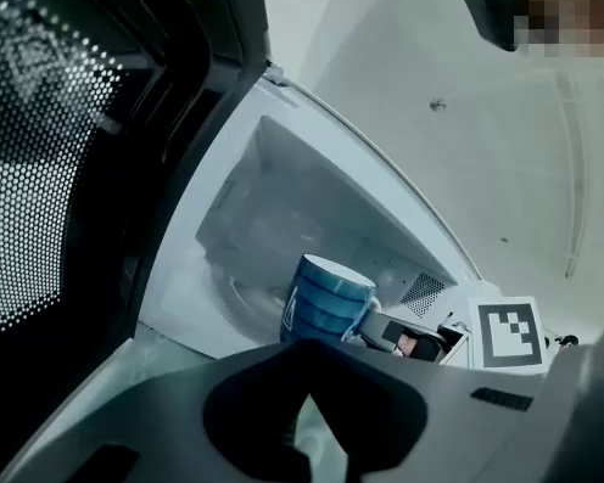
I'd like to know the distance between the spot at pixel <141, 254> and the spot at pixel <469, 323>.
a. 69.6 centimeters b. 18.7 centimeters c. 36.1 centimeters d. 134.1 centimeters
c
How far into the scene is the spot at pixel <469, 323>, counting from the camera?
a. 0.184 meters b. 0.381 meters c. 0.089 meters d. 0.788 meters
a
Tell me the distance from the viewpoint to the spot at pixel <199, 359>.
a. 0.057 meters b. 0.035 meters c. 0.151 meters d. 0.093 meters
c
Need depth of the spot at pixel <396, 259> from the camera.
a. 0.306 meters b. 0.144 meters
a
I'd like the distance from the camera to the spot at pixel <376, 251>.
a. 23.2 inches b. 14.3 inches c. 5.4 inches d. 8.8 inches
b
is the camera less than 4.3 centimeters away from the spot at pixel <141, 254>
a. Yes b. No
b
